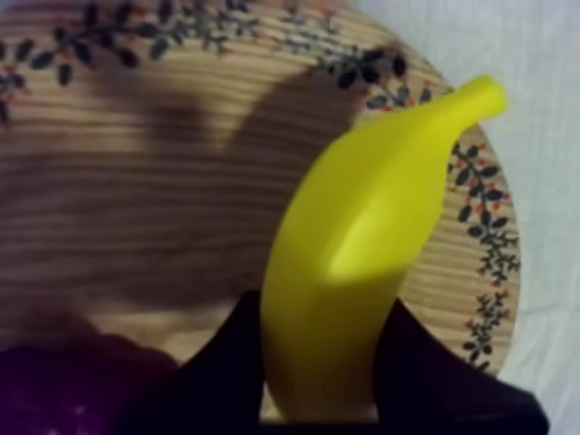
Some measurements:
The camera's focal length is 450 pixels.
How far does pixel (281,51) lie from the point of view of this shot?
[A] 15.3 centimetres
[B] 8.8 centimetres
A

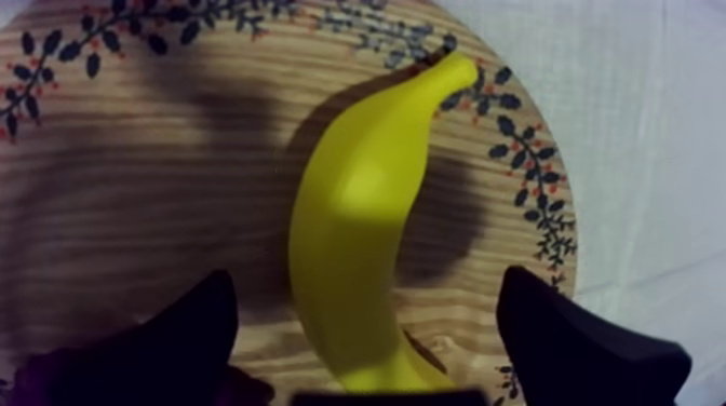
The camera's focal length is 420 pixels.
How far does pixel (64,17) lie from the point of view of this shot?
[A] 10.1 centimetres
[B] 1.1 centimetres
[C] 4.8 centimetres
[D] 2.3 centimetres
A

